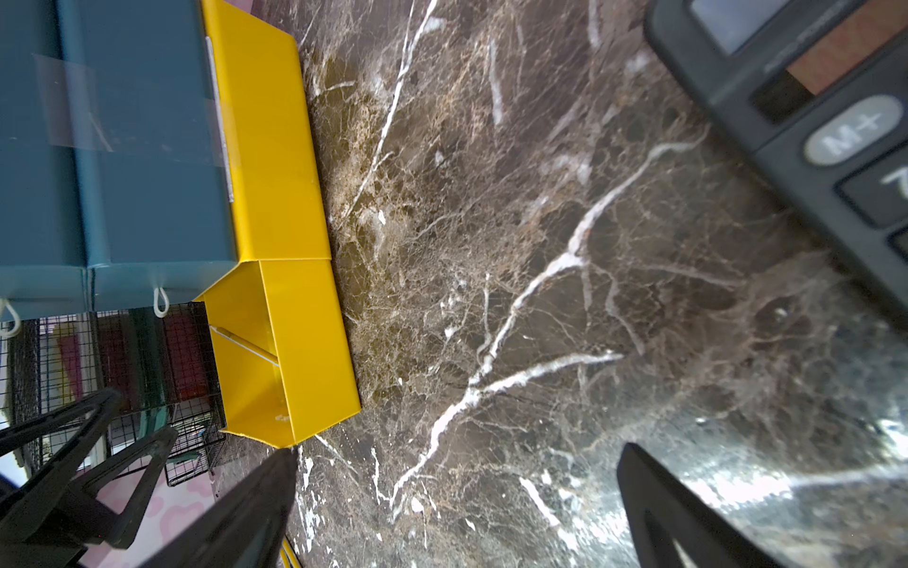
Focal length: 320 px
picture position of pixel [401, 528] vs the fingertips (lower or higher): lower
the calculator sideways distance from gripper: 9 cm right
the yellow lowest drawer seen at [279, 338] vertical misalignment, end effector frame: 5 cm down
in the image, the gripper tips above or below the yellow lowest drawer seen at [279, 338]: below
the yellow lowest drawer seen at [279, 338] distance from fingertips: 20 cm
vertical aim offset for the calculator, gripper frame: 10 cm up
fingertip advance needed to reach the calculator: 4 cm
